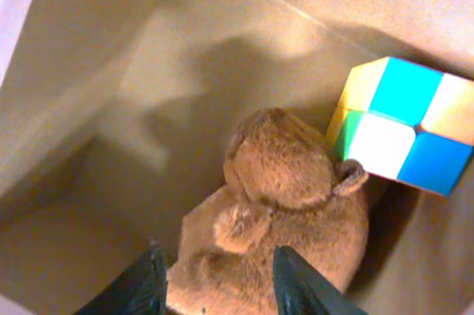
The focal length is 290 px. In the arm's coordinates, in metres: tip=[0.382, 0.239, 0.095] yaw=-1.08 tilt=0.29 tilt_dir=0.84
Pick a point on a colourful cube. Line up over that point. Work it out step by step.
Colourful cube: pixel (411, 117)
Spot straight below the gripper: (228, 225)
Error right in the image ≈ 0.077 m
Error up in the image ≈ 0.045 m
Image right, in the arm's axes = (cos(yaw), sin(yaw)) = (cos(-1.08), sin(-1.08)) = (0.471, -0.882)
Image up, in the arm's axes = (-sin(yaw), cos(yaw)) = (0.882, 0.471)
Move = error right · image right + error up · image up = 0.077 · (0.471, -0.882) + 0.045 · (0.882, 0.471) = (0.076, -0.047) m
New position = tip + move = (0.382, 0.239) + (0.076, -0.047) = (0.458, 0.192) m
Distance to move = √(0.076² + (-0.047)²) = 0.089 m
Lined up to begin with (within 0.02 m)? 0.089 ≥ 0.02, so no
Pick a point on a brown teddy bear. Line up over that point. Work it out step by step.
Brown teddy bear: pixel (290, 201)
Spot straight below the gripper: (228, 225)
Error right in the image ≈ 0.025 m
Error up in the image ≈ 0.009 m
Image right, in the arm's axes = (cos(yaw), sin(yaw)) = (cos(-1.08), sin(-1.08)) = (0.471, -0.882)
Image up, in the arm's axes = (-sin(yaw), cos(yaw)) = (0.882, 0.471)
Move = error right · image right + error up · image up = 0.025 · (0.471, -0.882) + 0.009 · (0.882, 0.471) = (0.020, -0.018) m
New position = tip + move = (0.382, 0.239) + (0.020, -0.018) = (0.402, 0.221) m
Distance to move = √(0.020² + (-0.018)²) = 0.027 m
Lined up to begin with (within 0.02 m)? 0.027 ≥ 0.02, so no
